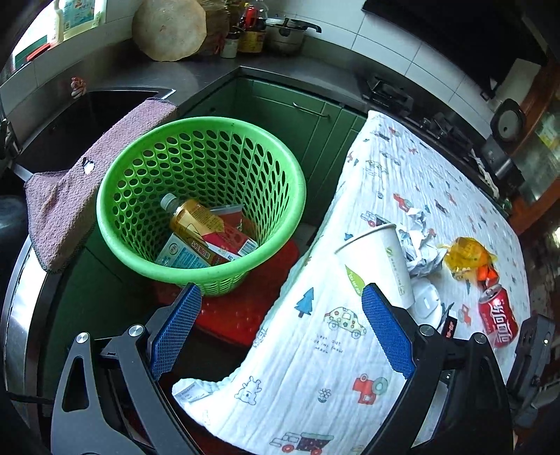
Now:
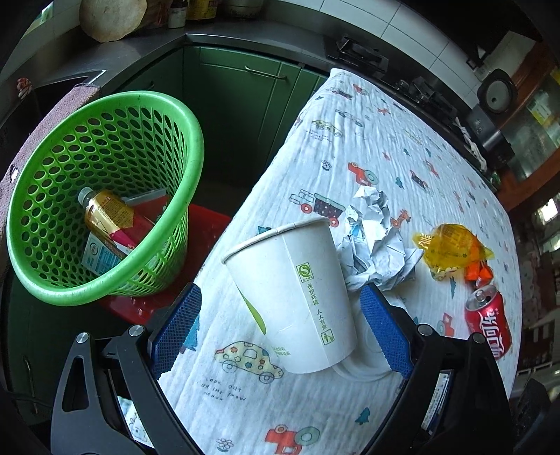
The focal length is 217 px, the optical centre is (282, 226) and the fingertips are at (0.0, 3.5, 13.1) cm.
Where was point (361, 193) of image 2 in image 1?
[410, 213]
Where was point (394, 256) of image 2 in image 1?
[431, 250]
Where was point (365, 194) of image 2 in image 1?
[413, 212]
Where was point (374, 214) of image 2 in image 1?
[417, 226]
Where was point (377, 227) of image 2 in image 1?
[419, 234]
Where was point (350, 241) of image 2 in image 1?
[402, 243]
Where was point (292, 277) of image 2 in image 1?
[384, 255]
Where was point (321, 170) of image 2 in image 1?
[377, 198]
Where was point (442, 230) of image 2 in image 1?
[458, 242]
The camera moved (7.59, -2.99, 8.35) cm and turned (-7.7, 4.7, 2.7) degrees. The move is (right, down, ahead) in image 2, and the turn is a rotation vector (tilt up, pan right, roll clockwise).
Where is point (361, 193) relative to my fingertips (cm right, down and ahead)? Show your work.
Match in image 1: (410, 213)
Lens distortion: too large to triangulate
Depth by eye ≈ 15.4 cm
Right of the camera ≈ 6.0 cm
Down from the camera ≈ -2.4 cm
Offset = (right, down, depth) − fingertips = (6.0, -2.4, 15.4) − (0.0, 3.5, 13.1) = (6.0, -5.9, 2.3) cm
Is that point where the fingertips would close? no
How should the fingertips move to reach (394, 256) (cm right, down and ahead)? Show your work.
Match in image 1: (431, 250)
Lens distortion: significant, but it mostly cancels in the depth
Without the rotation = (431, 250) rotated by (7.7, -4.7, -2.7) degrees = (406, 214)
Disparity in y = 214 − 256 = -42 px
Pixels from centre = 214 − 226 = -12 px
Depth = (focal length × move down − pixels from centre × move ahead) / disparity = (217 × (-2.99) − (-12) × 8.35) / (-42) = (-648.83 − (-100.2)) / (-42) = -548.63 / (-42) = 13.1 cm
Right of the camera ≈ 7.6 cm
Down from the camera ≈ 2.0 cm
Offset = (right, down, depth) − fingertips = (7.6, 2.0, 13.1) − (0.0, 3.5, 13.1) = (7.6, -1.5, 0.0) cm
Is that point where the fingertips would close? no
